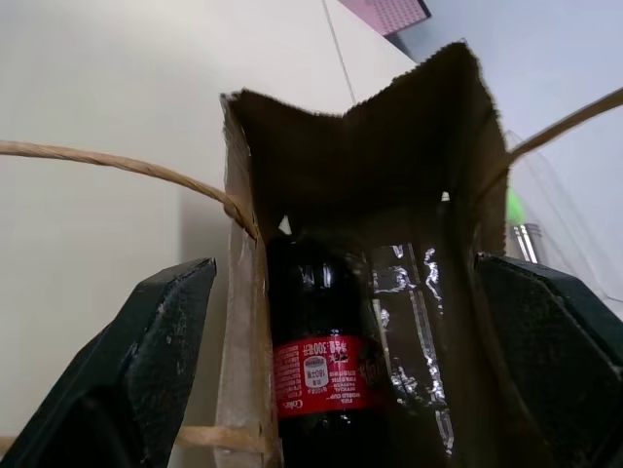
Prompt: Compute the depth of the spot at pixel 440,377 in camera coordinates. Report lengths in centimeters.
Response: 16.6 cm

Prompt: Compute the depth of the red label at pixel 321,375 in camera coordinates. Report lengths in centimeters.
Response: 15.9 cm

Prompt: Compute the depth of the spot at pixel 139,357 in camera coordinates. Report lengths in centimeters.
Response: 6.1 cm

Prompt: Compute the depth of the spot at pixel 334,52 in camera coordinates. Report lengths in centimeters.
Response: 49.5 cm

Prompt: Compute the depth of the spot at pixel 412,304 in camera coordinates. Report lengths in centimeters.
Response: 17.6 cm

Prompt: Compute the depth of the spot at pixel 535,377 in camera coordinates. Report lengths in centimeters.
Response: 7.6 cm

